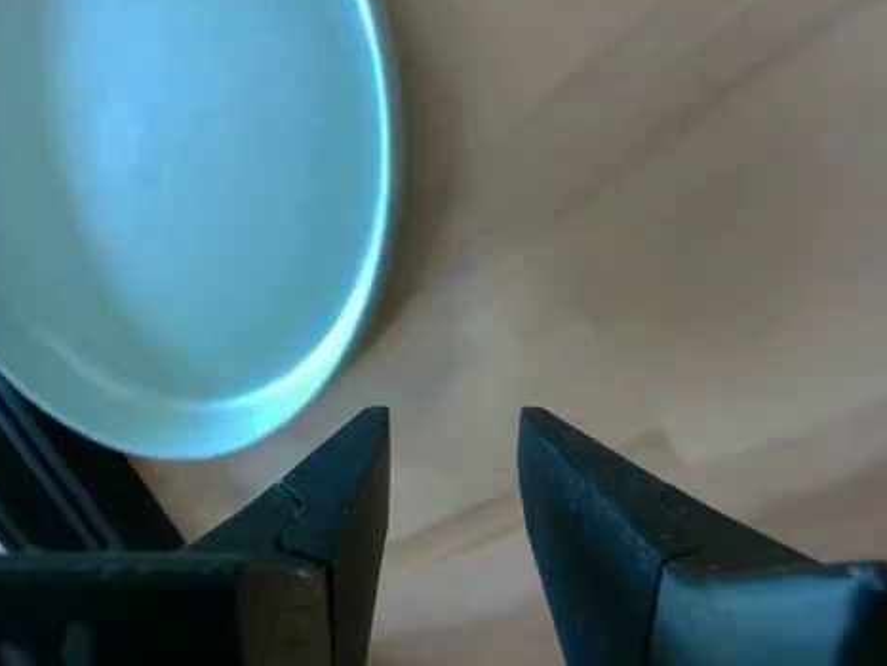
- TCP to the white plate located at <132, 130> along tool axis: 0.086 m
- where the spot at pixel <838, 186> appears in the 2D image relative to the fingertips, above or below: above
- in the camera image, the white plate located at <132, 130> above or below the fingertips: above
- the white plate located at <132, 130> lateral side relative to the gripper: left
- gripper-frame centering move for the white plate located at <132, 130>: left by 0.088 m, up by 0.049 m
